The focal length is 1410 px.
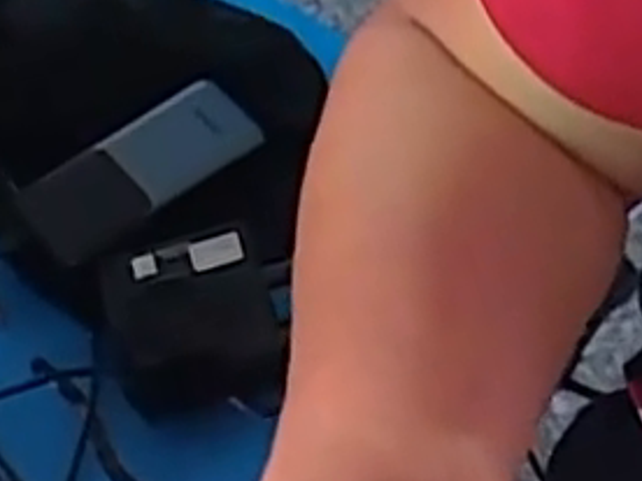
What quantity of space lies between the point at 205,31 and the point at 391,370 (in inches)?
23.19

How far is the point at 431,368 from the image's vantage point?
248mm

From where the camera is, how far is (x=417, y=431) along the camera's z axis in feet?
0.753

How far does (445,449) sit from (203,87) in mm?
535

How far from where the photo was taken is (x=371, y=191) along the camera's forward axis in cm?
32.0

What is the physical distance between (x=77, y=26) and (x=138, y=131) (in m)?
0.096

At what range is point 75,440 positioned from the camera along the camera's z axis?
0.679 m

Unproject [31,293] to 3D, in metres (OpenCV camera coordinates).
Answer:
(-0.147, 0.027, 0.708)

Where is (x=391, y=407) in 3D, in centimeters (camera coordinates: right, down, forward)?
(1.1, 2.7, 23.6)

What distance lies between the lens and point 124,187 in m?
0.712

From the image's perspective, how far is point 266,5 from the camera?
0.841 m

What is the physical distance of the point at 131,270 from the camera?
2.273 feet

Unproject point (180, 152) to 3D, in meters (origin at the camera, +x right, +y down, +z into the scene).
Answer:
(-0.073, -0.046, 0.726)

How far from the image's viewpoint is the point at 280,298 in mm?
700

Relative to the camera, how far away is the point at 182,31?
80.8 cm
